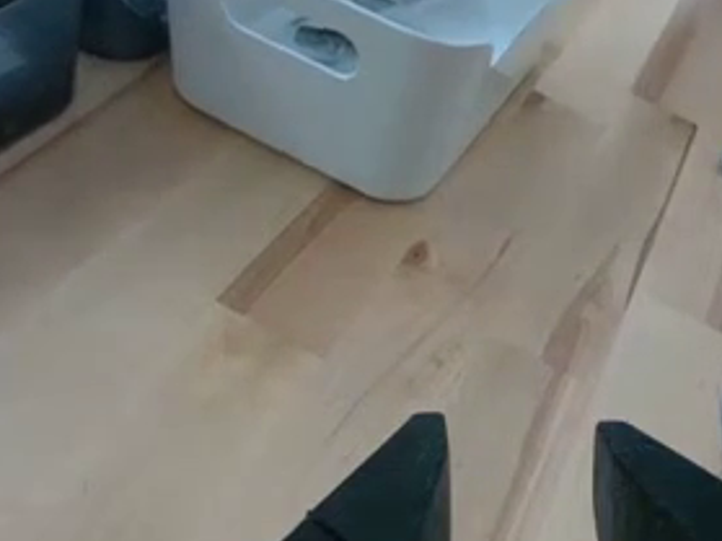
Work out how far point (438, 482) is from the white tray at pixel (371, 120). Report lengths in cm.
about 27.6 centimeters
How far is the white tray at pixel (371, 120) from where the picture was taken, in cm?
about 34.8 centimeters
Is point (643, 513) in excess of 4 centimeters from the lens? (yes/no)
yes
Compute the depth of point (42, 169) in camera coordinates. Report lengths in cm.
about 34.5 centimeters
Which has the larger depth value, point (27, 218) or point (565, 205)?
point (565, 205)
What's the z-distance of point (172, 278) from the camera, in cm?
about 31.8 centimeters
In this picture, how far from the camera is point (438, 482), in cm?
about 8.6 centimeters
